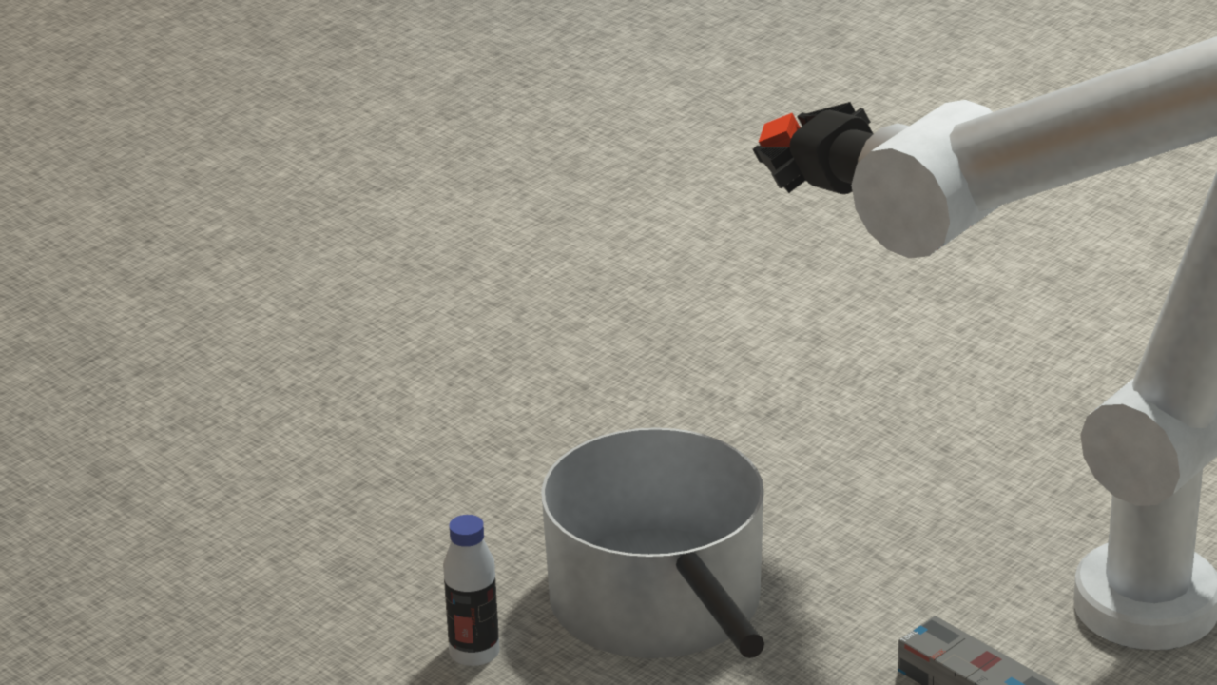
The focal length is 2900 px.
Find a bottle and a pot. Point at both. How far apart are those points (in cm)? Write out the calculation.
Bottle: at (471, 594), depth ≈ 254.3 cm
Pot: at (651, 516), depth ≈ 274.0 cm
Gap in the image plane ≈ 17.1 cm
Depth gap = 274.0 − 254.3 = 19.7 cm
Distance = √(gap in the image plane² + depth gap²) = √(17.1² + 19.7²) = 26.1 cm
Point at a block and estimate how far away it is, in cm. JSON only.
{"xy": [779, 131], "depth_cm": 265.9}
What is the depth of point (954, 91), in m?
3.491
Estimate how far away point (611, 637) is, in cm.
258.5
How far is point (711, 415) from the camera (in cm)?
291.5
